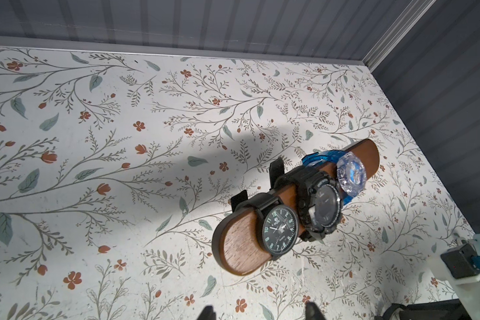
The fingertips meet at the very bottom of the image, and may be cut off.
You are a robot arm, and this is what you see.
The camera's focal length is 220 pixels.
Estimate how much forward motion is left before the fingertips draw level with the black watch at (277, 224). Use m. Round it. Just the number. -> 0.09
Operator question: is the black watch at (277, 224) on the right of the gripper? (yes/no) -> Yes.
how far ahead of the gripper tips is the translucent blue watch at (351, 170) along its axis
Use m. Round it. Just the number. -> 0.15
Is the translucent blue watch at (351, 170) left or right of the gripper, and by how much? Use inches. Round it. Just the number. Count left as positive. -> -4
